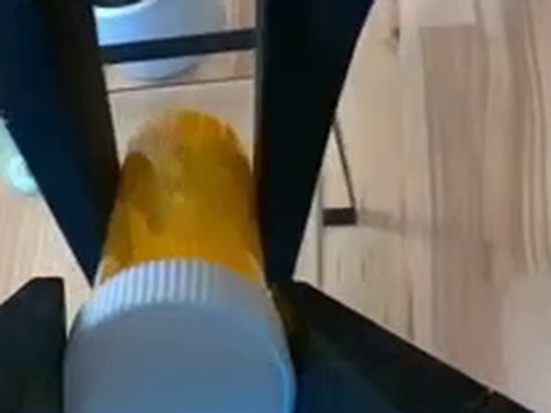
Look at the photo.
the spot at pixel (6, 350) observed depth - 79mm
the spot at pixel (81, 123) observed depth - 122mm
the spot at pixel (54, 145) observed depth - 122mm
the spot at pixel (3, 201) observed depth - 397mm
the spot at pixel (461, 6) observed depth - 573mm
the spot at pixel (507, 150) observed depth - 524mm
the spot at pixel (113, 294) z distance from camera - 90mm
